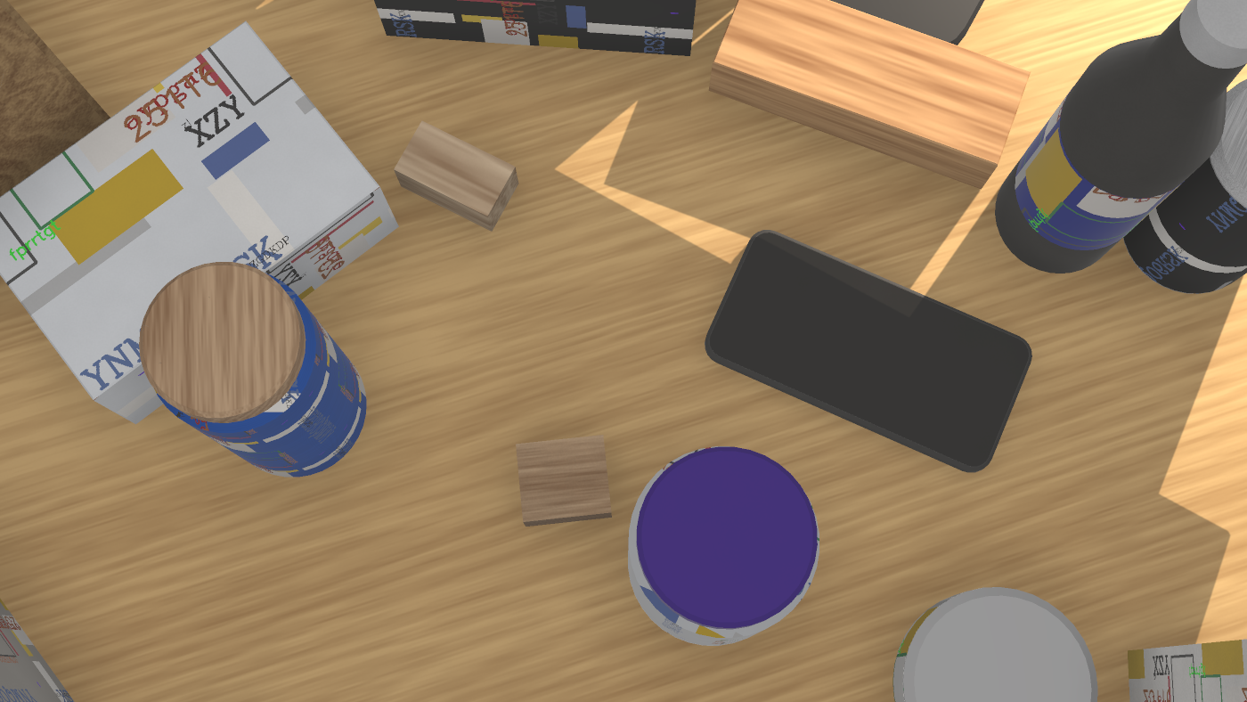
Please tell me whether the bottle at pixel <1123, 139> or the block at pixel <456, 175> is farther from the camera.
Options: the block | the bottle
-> the block
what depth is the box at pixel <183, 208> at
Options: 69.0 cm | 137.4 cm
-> 69.0 cm
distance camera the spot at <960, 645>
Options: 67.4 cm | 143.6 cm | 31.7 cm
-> 67.4 cm
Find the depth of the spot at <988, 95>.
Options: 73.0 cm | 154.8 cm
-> 73.0 cm
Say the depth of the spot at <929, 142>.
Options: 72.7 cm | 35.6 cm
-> 72.7 cm
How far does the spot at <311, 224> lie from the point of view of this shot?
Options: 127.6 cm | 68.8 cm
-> 68.8 cm
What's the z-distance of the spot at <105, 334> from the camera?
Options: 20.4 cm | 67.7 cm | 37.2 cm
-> 67.7 cm
